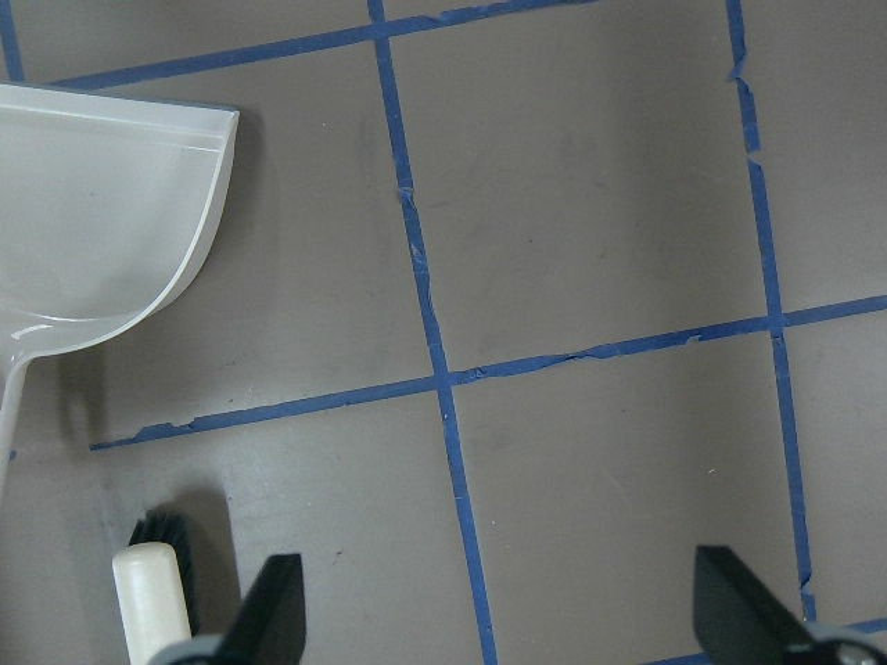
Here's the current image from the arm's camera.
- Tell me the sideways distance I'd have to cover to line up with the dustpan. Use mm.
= left 234
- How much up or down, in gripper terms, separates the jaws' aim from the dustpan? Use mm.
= up 127
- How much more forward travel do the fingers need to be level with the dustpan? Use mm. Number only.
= 286
